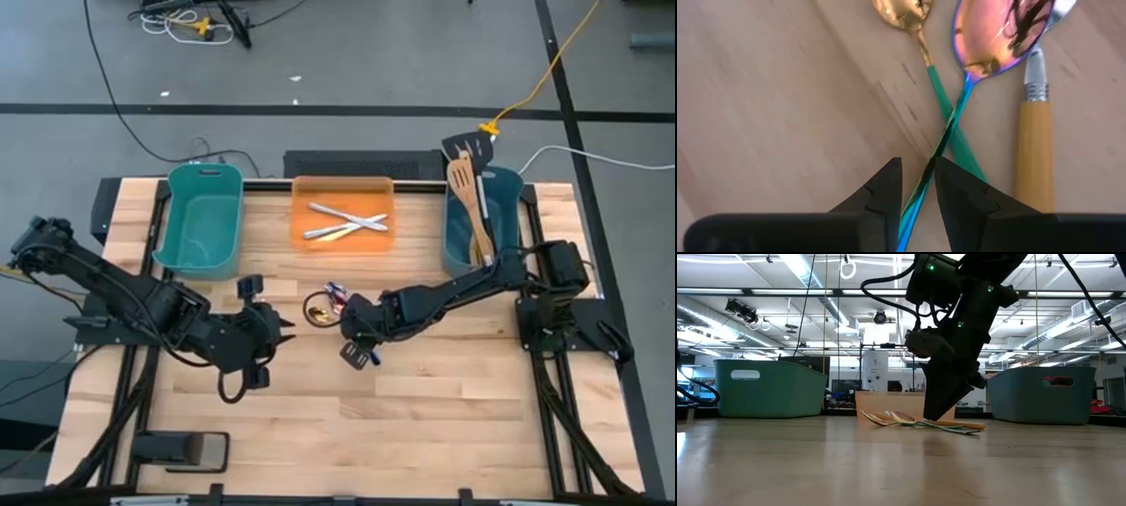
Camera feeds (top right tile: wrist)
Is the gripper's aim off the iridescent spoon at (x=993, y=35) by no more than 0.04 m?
No.
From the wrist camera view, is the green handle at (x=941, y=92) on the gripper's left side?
No.
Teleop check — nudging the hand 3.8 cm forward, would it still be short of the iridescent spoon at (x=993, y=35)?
No.
